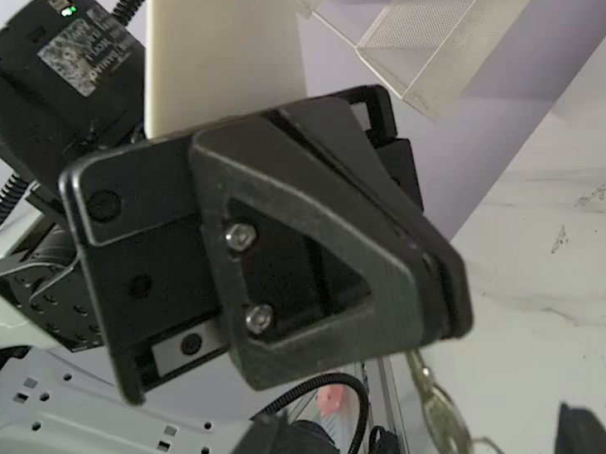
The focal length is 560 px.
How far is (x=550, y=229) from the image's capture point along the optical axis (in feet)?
1.708

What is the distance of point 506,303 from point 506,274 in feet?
0.113

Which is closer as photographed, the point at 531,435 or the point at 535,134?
the point at 531,435

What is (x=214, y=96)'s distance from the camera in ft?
0.533

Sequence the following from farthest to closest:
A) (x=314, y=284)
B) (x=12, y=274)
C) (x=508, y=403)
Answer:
(x=508, y=403) > (x=12, y=274) > (x=314, y=284)

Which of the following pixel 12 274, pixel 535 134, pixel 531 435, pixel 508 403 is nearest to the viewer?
pixel 12 274

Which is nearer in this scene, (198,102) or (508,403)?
(198,102)

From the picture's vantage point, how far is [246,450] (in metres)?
0.092

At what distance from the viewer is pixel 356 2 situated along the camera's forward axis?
24.64 inches

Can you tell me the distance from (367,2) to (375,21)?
0.074 feet

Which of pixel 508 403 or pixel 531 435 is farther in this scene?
pixel 508 403

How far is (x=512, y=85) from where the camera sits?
0.661 m

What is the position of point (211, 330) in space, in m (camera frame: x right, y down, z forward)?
(-0.024, 0.027, 0.179)

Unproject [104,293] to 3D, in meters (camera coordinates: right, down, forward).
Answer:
(-0.049, 0.014, 0.163)

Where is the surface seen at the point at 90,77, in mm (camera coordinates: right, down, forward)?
(-76, -54, 221)

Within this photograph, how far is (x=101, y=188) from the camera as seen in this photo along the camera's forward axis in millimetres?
150

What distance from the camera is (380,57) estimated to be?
2.062ft

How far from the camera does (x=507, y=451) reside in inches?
17.66

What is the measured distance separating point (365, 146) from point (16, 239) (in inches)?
9.47

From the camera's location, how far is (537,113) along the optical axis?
2.214 feet

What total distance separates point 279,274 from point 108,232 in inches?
1.67

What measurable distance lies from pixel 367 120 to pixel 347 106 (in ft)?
0.108

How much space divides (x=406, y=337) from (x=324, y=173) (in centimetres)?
4.0
